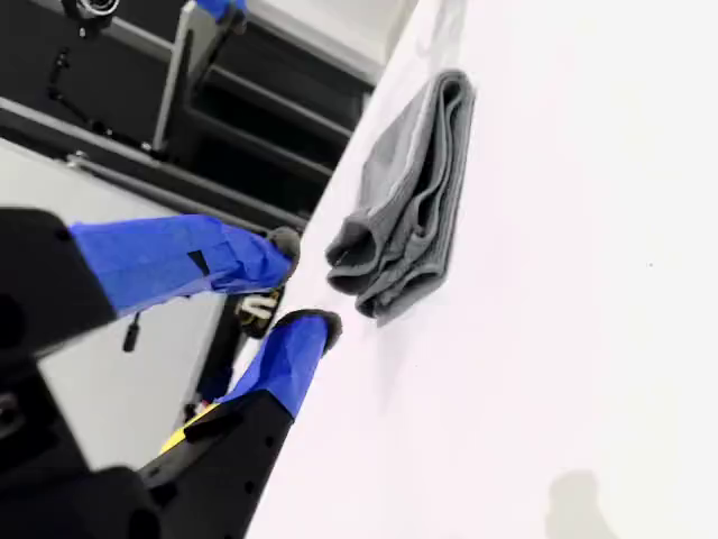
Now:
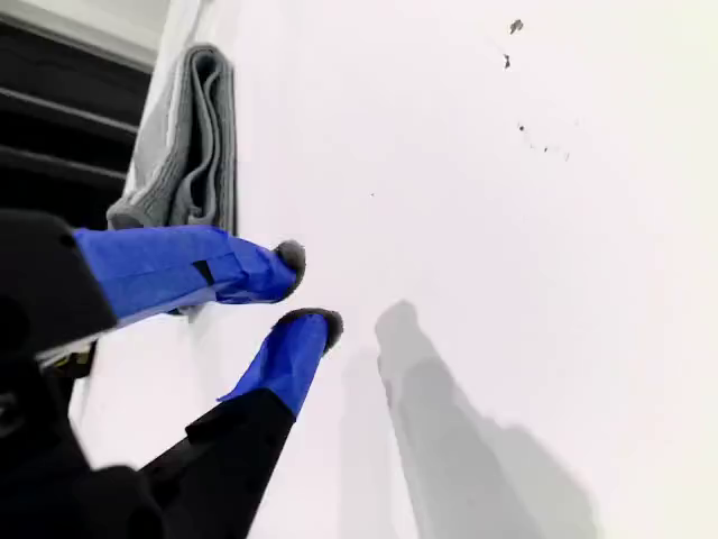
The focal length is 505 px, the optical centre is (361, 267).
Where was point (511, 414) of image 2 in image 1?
out of view
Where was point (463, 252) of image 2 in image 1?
out of view
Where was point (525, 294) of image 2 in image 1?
out of view
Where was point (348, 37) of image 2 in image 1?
[642, 97]
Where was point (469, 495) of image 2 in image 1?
out of view
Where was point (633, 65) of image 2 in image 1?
out of view
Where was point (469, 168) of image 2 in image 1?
out of view
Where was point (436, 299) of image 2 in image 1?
out of view
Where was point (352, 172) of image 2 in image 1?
[626, 243]
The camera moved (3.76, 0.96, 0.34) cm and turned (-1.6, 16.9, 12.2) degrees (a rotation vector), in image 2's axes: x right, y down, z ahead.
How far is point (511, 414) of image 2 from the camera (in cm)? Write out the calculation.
In image 1: out of view, so can't triangulate
Depth ≈ 12.2 cm
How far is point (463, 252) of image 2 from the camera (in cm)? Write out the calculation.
In image 1: out of view, so can't triangulate
Depth ≈ 14.3 cm
